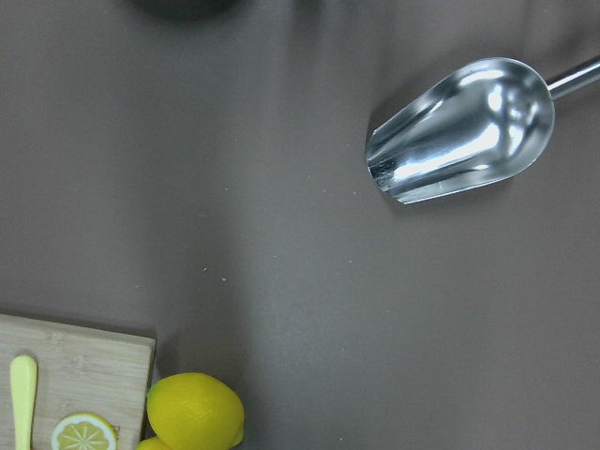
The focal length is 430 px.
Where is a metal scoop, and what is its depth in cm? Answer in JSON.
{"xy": [478, 128], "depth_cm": 36.5}
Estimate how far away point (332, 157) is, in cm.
38.6
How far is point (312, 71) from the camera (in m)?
0.38
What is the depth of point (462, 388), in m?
0.42
